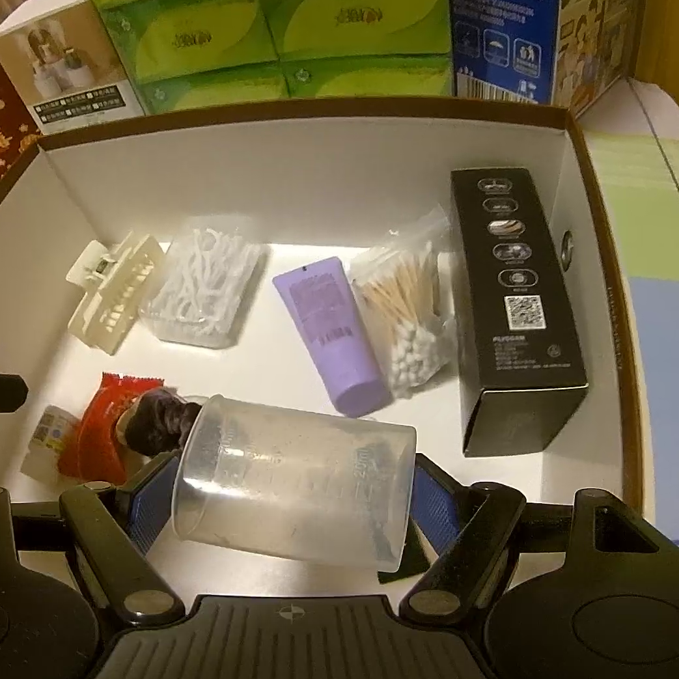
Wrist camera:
Query: From the camera's view, which of the two is not the rightmost: the red packet near (101, 433) or the cup?
Result: the red packet
Query: Which way, left or right, should you tell someone standing behind the camera and facing the same way to turn so the red packet near (101, 433) is straight ahead?
Result: left
Query: To get the floss picks out of the picture by the shortest sideways route, do I slide it right or left?
Result: left
Query: Which side of the floss picks would you tap to send it toward the middle of the picture, right or left?
Result: left
Query: If someone denied that the floss picks is farther from the camera than the cup, would they be right or wrong?
Result: wrong
Query: Cropping slivers off the image's lower edge, which object is lost sooner, the floss picks or the red packet near (101, 433)?
Result: the red packet
